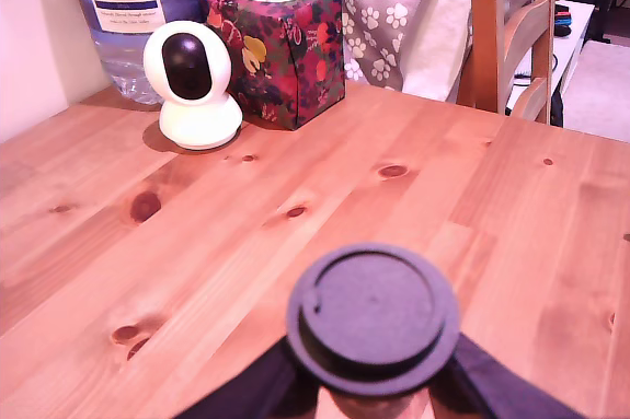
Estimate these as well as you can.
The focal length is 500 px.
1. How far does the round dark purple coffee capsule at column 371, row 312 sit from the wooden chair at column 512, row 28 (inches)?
26 in.
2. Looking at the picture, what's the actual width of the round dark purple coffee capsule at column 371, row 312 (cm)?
3 cm.
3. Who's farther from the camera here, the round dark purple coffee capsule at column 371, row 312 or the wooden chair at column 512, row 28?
The wooden chair.
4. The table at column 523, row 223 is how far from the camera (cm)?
42 cm.
